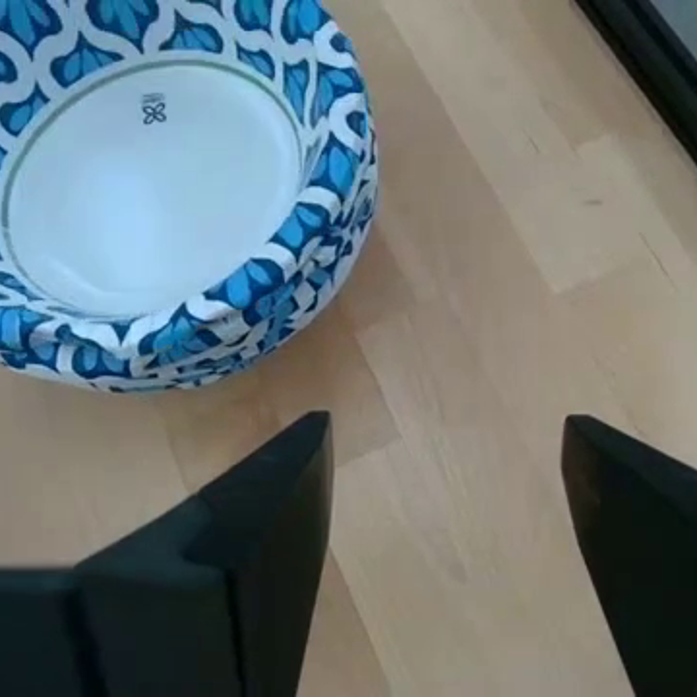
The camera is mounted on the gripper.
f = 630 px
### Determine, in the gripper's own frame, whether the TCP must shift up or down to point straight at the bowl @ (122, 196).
up

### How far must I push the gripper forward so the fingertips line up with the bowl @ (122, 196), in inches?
7.2 inches

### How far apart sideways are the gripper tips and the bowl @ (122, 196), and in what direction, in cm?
left: 12.5 centimeters

